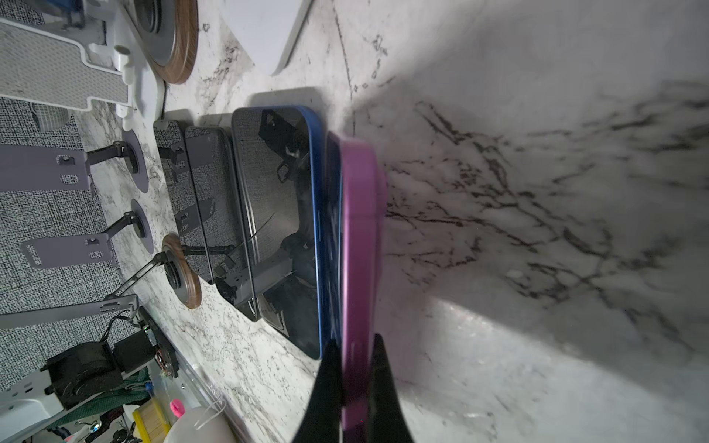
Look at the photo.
What distance is the surface at 302,114 from the camera at? Report lengths in cm. Format: JSON -> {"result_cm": 11.3}
Which lies at a shorter distance from the camera: the surface at 64,162 or the surface at 596,276? Format: JSON -> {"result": "surface at 596,276"}
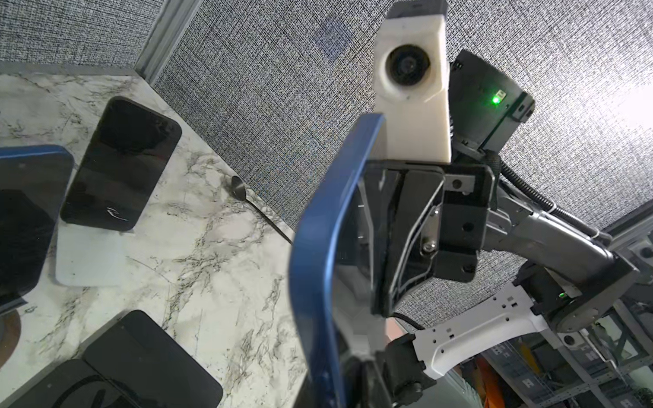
What distance is the surface at 526,294 from the camera at? Report lengths in cm. Format: JSON -> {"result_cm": 42.2}
Which lies at a shorter distance from the camera: the surface at 208,45 or the surface at 421,140? Format: JSON -> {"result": "surface at 421,140"}
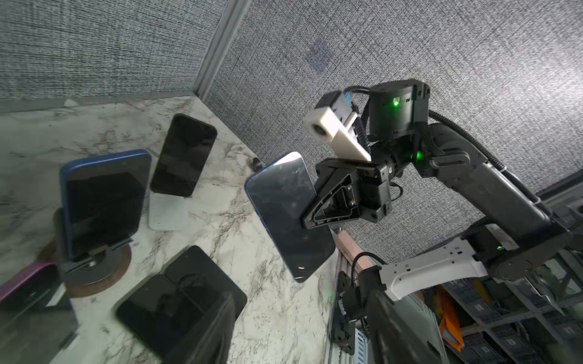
What distance is the surface at 377,344 from the camera at? Report lengths in cm. Format: JSON -> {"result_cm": 7.4}
Which lies at a shorter distance from the camera: the surface at 240,73 or the surface at 188,171? Format: JSON -> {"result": "surface at 188,171"}
